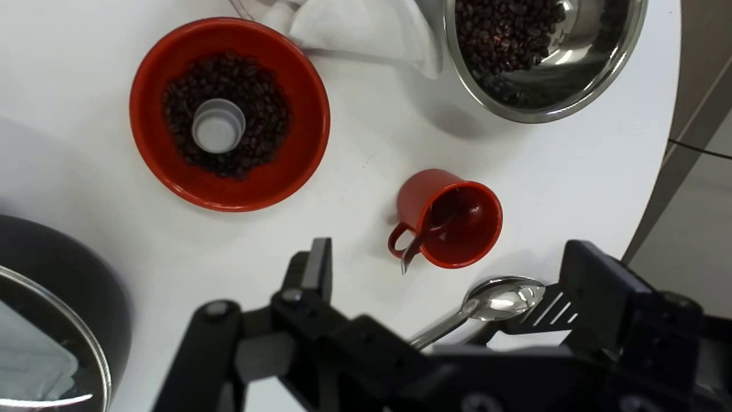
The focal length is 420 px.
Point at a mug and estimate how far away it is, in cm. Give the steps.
Pixel: (471, 232)
Endpoints: (397, 209), (500, 231)
Span in the image = √((500 − 397)² + (231 − 209)²) = 105 px
Physical span ≈ 11.0 cm
Depth = focal length × physical span / span in the image = 420 × 11.0 / 105 = 44.0 cm
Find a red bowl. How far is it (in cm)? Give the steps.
Pixel: (209, 36)
Endpoints: (130, 114), (329, 114)
Span in the image = 329 − 130 = 199 px
Physical span ≈ 16.2 cm
Depth = focal length × physical span / span in the image = 420 × 16.2 / 199 = 34.2 cm
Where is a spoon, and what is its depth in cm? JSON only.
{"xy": [504, 296], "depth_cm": 51.7}
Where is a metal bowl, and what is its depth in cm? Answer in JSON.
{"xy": [537, 95], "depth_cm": 41.3}
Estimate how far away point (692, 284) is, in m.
1.33
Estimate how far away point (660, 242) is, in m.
1.46
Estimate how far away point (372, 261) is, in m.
0.49
